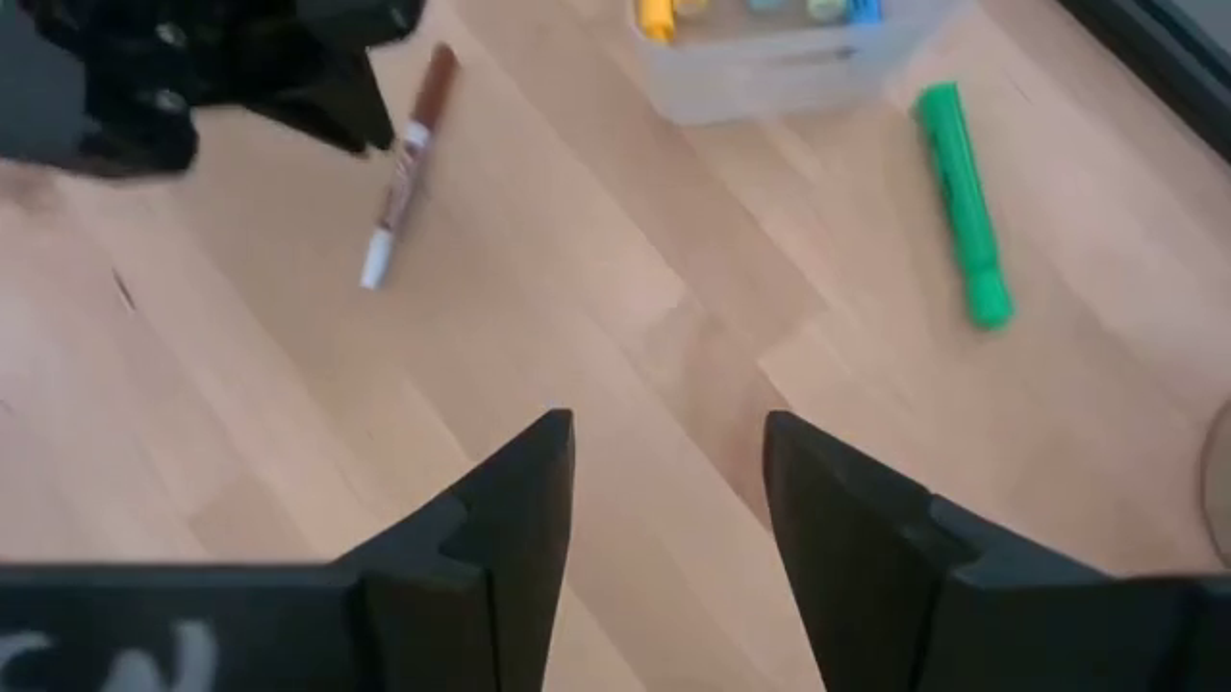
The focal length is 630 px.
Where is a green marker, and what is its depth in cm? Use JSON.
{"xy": [962, 202], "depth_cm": 29.8}
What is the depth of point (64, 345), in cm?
34.0
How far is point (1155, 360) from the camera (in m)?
0.30
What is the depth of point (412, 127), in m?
0.33
